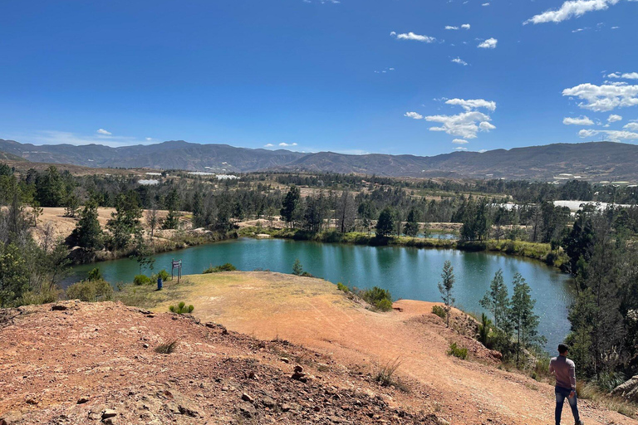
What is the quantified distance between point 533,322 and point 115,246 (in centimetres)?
5089

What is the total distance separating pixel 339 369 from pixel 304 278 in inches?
695

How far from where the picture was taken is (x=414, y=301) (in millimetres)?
28000

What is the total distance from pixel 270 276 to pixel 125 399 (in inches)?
852

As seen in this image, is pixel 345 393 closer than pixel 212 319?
Yes

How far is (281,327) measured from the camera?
1584 centimetres

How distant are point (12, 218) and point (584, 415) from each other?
47151 millimetres

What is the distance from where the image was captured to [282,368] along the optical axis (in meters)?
9.23

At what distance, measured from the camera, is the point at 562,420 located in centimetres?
905

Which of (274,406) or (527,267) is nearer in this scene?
(274,406)

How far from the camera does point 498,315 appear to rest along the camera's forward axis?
71.3ft

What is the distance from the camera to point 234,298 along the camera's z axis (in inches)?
814

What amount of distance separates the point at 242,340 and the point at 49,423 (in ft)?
21.8

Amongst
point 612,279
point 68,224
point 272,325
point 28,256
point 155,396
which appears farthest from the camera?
point 68,224

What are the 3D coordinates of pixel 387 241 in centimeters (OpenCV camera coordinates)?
(1390, 581, 6888)

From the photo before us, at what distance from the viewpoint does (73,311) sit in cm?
1111

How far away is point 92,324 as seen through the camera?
10.4 metres

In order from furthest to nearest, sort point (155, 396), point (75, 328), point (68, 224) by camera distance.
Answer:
point (68, 224)
point (75, 328)
point (155, 396)

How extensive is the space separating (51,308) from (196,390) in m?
7.37

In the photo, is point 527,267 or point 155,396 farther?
point 527,267

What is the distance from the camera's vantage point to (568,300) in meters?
35.0

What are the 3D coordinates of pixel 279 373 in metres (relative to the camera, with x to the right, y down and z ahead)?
(-1.01, 4.12, 8.70)

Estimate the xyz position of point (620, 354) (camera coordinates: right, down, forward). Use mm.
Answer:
(18999, 8964, 21359)
